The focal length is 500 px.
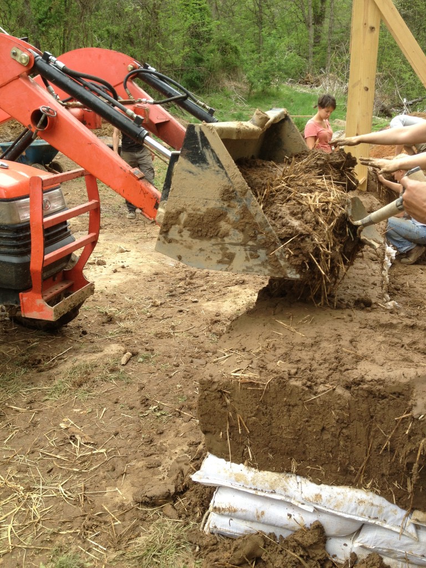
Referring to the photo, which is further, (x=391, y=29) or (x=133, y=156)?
(x=133, y=156)

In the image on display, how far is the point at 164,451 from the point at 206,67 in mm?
17997

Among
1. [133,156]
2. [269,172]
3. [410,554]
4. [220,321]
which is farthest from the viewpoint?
[133,156]

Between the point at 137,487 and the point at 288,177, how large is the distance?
2.08 metres

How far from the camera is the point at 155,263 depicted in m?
6.72

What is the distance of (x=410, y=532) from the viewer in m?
2.28

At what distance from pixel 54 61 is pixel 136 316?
8.25 feet

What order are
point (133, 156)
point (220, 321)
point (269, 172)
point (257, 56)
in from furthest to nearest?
point (257, 56), point (133, 156), point (220, 321), point (269, 172)

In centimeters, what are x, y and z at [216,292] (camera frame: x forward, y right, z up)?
(584, 4, -9)

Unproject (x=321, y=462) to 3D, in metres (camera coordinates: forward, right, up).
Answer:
(2.43, 0.53, -0.87)

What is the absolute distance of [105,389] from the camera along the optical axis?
393 cm

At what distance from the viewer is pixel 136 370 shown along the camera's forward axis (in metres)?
4.21

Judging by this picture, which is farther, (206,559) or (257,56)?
(257,56)

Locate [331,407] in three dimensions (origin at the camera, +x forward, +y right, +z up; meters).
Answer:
(2.34, 0.56, -0.58)

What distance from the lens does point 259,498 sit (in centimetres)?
247

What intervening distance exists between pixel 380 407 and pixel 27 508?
6.63 ft

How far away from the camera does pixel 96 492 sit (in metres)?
2.95

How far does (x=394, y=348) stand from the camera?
258cm

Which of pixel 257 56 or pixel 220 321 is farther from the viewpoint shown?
pixel 257 56

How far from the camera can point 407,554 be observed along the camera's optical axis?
2.31 metres

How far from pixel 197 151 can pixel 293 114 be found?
14601 millimetres

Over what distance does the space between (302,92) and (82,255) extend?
1775 centimetres

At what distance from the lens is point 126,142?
817 centimetres
